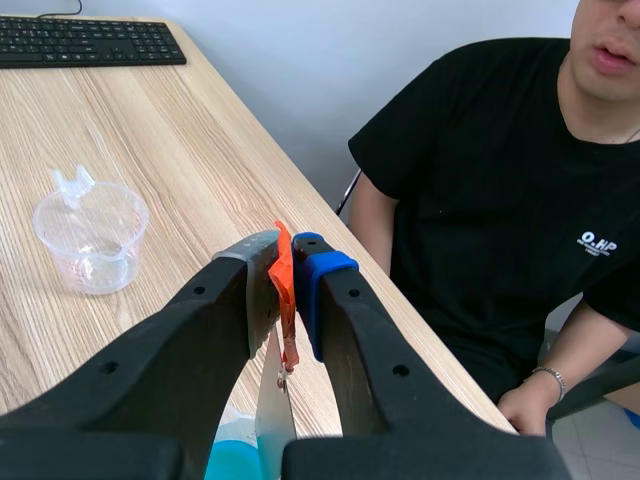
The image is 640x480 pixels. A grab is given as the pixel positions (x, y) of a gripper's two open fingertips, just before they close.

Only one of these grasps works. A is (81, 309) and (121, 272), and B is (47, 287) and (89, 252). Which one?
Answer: B

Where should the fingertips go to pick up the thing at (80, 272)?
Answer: [[30, 218], [76, 231]]

